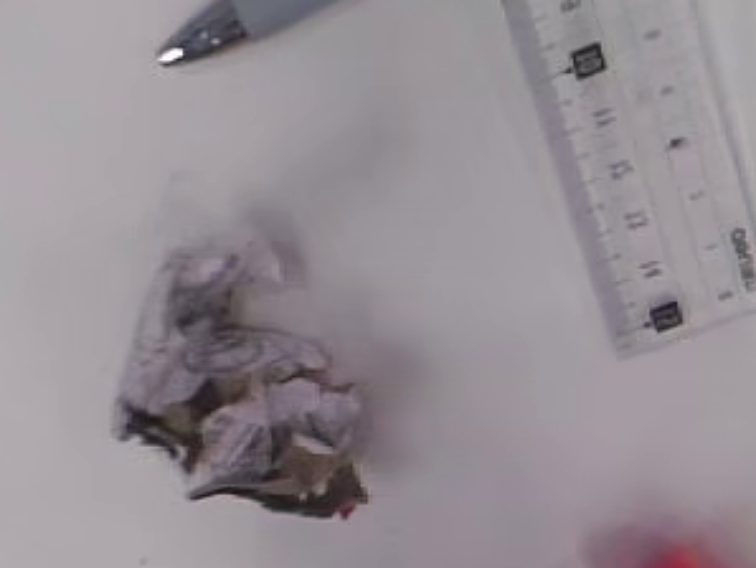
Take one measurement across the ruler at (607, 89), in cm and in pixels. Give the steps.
Actual span ≈ 2.9 cm
Opposite edges: (542, 111), (708, 56)
Span in the image = sqrt((708 - 542)^2 + (111 - 56)^2) = 175 px
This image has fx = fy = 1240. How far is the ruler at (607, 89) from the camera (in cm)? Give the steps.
Depth = focal length * actual span / span in the image = 1240 * 2.9 / 175 = 20.5 cm
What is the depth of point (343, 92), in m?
0.225
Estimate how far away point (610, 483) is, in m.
0.242
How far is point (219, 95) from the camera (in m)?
0.228
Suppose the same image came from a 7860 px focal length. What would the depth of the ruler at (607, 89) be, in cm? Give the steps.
Depth = focal length * actual span / span in the image = 7860 * 2.9 / 175 = 130.3 cm
